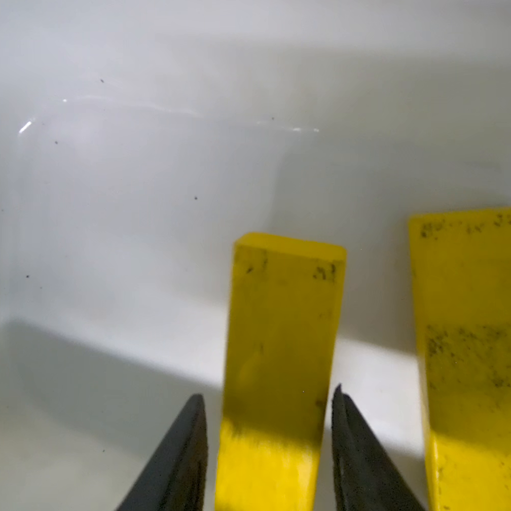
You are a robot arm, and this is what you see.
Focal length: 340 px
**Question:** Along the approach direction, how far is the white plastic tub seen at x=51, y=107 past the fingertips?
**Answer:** Roughly 7.2 centimetres.

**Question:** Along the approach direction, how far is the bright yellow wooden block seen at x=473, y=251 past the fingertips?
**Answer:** Roughly 1.7 centimetres.

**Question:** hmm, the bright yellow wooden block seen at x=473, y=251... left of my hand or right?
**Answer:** For the bright yellow wooden block seen at x=473, y=251, it's right.

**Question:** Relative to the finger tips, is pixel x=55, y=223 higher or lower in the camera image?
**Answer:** In the camera image, pixel x=55, y=223 appears higher than the finger tips.

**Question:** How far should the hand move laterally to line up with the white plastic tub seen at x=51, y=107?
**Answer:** 8.2 centimetres left or so.

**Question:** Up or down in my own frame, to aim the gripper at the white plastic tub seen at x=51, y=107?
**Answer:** In the tool frame, the vertical direction toward the white plastic tub seen at x=51, y=107 is up.

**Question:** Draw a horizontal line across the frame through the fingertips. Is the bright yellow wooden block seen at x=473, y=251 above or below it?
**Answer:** In the frame, the bright yellow wooden block seen at x=473, y=251 is above the fingertips.

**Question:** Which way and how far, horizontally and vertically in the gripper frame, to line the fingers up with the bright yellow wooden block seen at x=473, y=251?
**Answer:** To line the gripper up with the bright yellow wooden block seen at x=473, y=251 in its own frame, it should move 5.6 centimetres right and 3.9 centimetres up.

